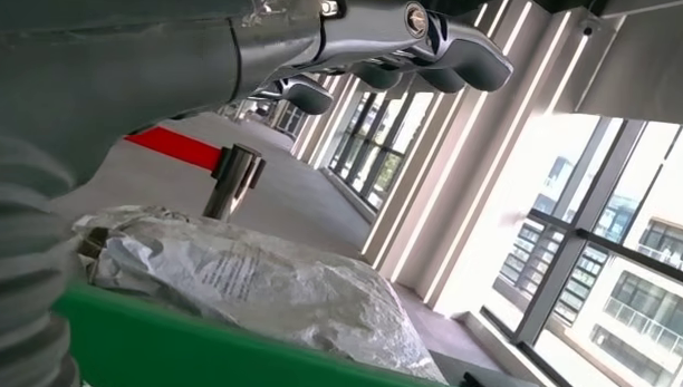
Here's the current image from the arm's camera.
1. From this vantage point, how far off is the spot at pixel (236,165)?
100.3 centimeters.
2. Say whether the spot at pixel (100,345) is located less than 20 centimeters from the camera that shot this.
no
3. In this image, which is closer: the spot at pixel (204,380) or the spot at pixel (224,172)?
The spot at pixel (204,380) sits closer.
